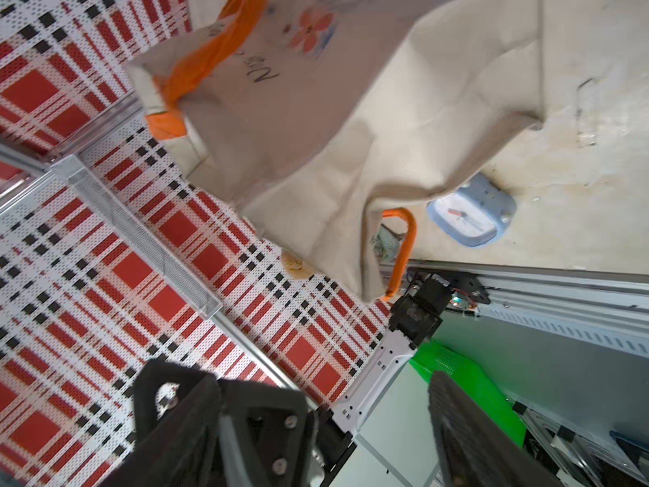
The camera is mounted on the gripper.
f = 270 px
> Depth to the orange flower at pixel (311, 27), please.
195 mm
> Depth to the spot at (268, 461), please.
152 mm
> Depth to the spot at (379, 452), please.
986 mm
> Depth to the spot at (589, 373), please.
456 mm
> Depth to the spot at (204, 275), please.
742 mm
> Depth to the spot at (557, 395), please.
585 mm
